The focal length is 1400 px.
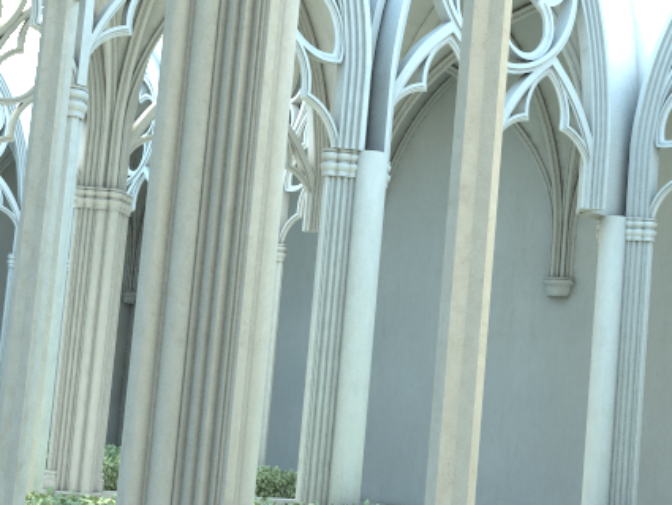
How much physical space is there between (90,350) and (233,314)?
1036 cm

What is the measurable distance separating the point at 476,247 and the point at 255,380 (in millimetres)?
1687

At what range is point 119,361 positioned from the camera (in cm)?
3091

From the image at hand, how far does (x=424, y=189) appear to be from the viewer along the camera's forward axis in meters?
24.1

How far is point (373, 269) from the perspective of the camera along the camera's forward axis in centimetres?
1250

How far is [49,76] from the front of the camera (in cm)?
759

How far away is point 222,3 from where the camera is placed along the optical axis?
614cm

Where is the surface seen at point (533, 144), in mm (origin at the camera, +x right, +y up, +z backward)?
(3051, 1659, -21708)

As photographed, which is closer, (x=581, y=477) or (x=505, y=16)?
(x=505, y=16)

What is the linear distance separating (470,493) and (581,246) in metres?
16.8

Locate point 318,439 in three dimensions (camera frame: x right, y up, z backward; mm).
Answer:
(-154, -1647, -12359)

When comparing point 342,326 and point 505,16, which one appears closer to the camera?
point 505,16

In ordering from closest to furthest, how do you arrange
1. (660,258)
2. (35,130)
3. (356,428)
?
(35,130), (356,428), (660,258)

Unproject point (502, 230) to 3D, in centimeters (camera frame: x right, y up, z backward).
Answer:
(266, 35, -2254)

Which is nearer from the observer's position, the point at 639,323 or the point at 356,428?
the point at 356,428

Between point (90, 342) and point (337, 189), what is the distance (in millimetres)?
4703

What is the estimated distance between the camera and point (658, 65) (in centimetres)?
1509

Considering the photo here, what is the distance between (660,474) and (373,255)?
342 inches

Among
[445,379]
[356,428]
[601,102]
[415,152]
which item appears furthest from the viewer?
[415,152]

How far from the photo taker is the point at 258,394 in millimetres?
6231

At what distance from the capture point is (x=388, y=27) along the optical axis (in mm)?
13060

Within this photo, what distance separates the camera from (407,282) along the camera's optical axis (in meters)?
24.1

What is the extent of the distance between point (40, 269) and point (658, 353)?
13.9 metres
